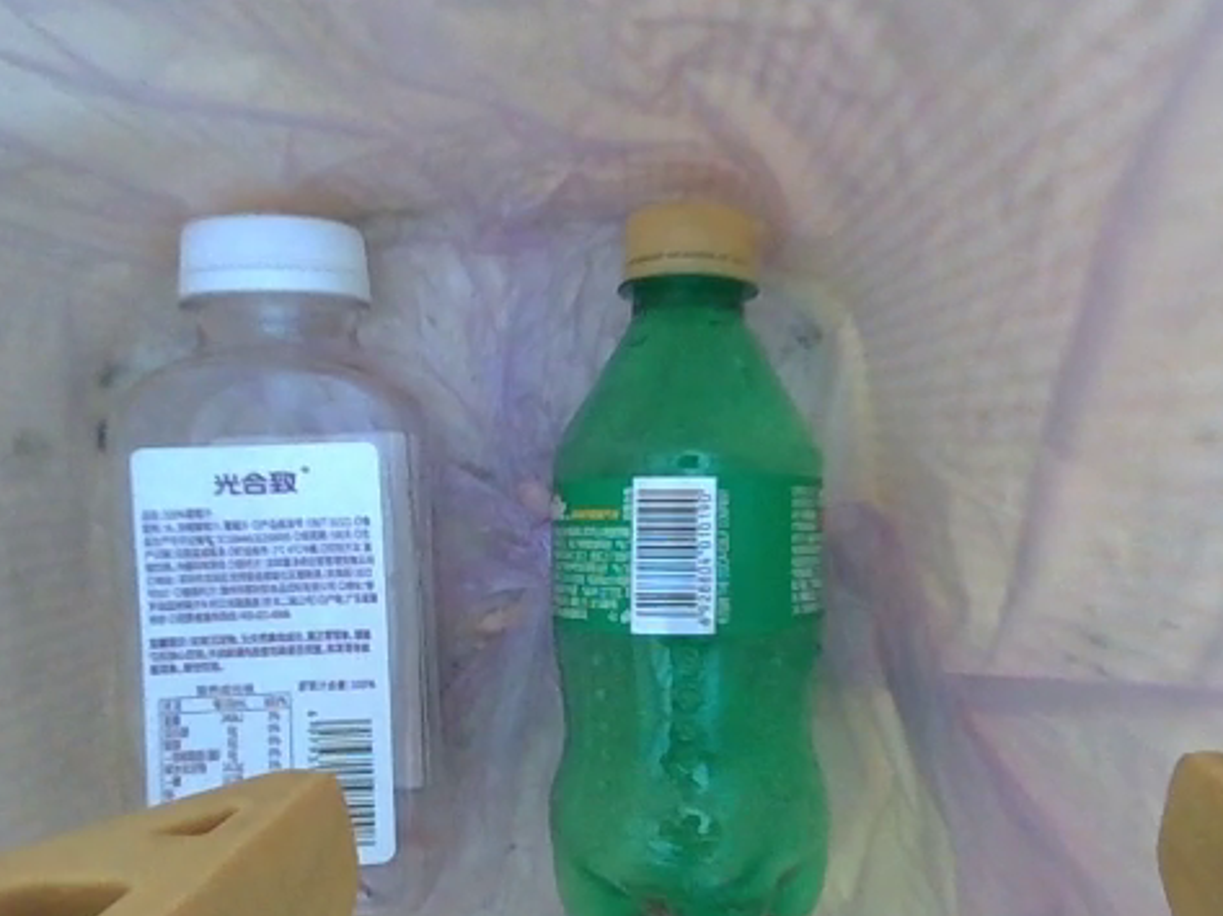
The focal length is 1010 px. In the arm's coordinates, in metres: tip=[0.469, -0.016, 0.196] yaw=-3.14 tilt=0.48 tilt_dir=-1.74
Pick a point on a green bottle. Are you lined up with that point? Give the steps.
Green bottle: pixel (689, 702)
Where the gripper would land: (698, 615)
Gap right in the image ~ -0.002 m
Gap up in the image ~ -0.018 m
Image right, in the arm's axes = (cos(yaw), sin(yaw)) = (cos(-3.14), sin(-3.14)) = (-1.000, -0.002)
Image up, in the arm's axes = (-sin(yaw), cos(yaw)) = (0.002, -1.000)
Move = gap right * image right + gap up * image up = -0.002 * (-1.000, -0.002) + (-0.018) * (0.002, -1.000) = (0.002, 0.018) m
Target = tip + move = (0.469, -0.016) + (0.002, 0.018) = (0.471, 0.002) m
Distance to move = sqrt(0.002**2 + 0.018**2) = 0.018 m
Lined up (within 0.02 m)? 0.018 < 0.02, so yes
